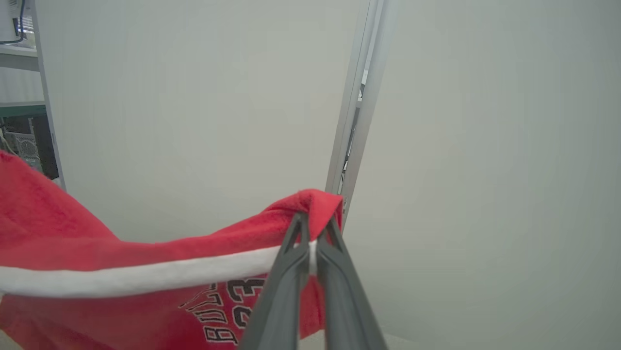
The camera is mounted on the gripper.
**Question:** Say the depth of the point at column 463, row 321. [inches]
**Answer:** That's 24.8in.

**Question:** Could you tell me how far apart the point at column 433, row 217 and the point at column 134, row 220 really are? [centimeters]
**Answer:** I'd say 94.3cm.

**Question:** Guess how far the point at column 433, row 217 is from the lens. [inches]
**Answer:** Somewhere near 23.0in.

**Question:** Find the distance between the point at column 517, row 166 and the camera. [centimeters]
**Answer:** Estimated at 50.5cm.

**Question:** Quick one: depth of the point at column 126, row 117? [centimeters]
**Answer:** About 70.8cm from the camera.

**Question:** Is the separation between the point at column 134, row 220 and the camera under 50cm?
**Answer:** no

